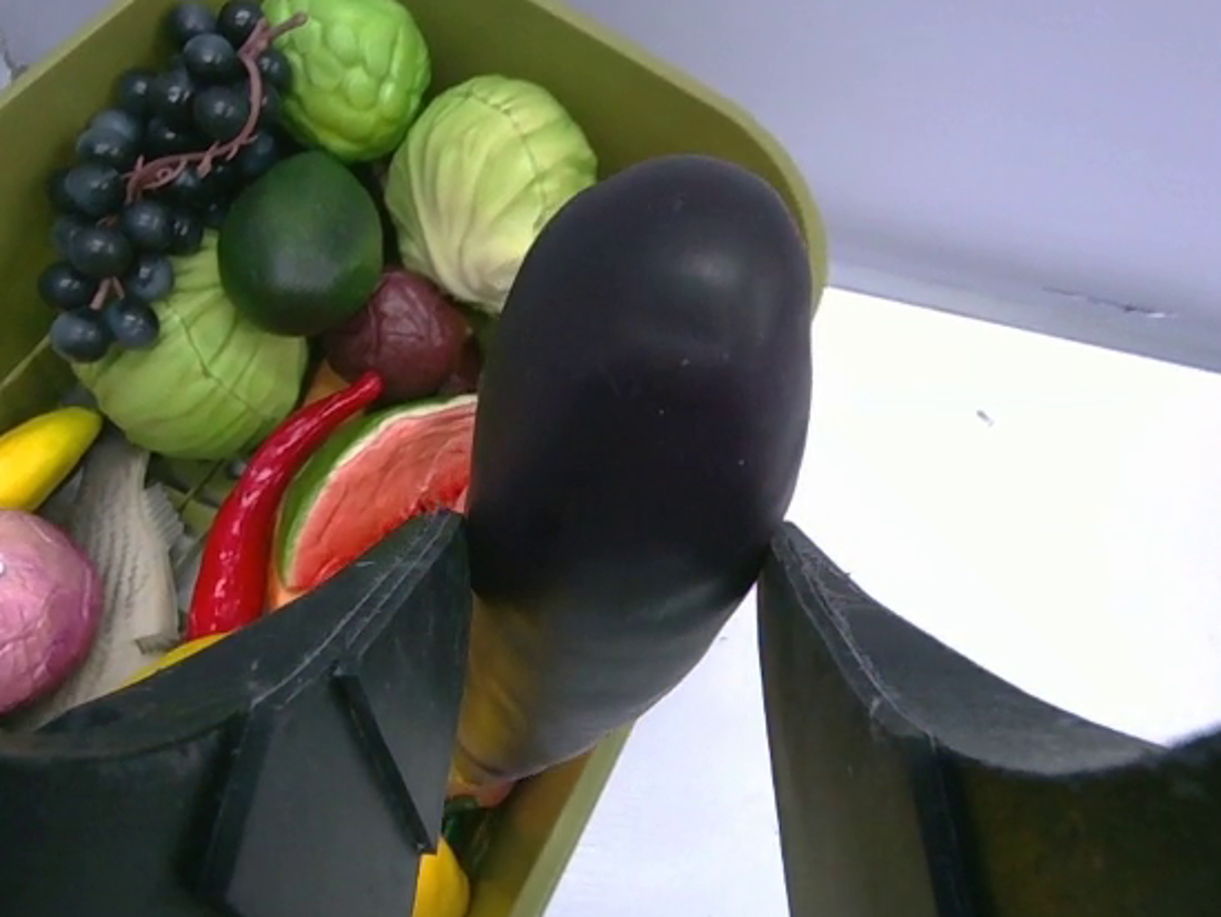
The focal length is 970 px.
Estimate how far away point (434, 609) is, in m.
0.120
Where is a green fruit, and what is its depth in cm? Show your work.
Pixel: (300, 238)
Opposite edges: (233, 305), (367, 195)
Size in pixels = √((367 - 233)² + (305 - 195)²) = 173 px
Physical size ≈ 6.4 cm
Distance from the camera = focal length × physical size / size in pixels = 970 × 6.4 / 173 = 35.9 cm
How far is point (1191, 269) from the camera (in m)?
0.631
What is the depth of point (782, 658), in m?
0.116
